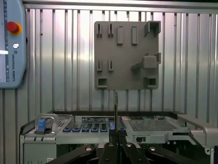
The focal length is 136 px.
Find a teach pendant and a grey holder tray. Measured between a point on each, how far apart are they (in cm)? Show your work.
Teach pendant: pixel (10, 45), depth ≈ 39.3 cm
Grey holder tray: pixel (126, 55), depth ≈ 43.2 cm
Gap across the image ≈ 34.6 cm
Depth gap = 43.2 - 39.3 = 3.9 cm
Distance = sqrt(gap across the image^2 + depth gap^2) = sqrt(34.6^2 + 3.9^2) = 34.8 cm
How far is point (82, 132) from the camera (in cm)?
29.3
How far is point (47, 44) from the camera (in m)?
0.43
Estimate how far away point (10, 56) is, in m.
0.39
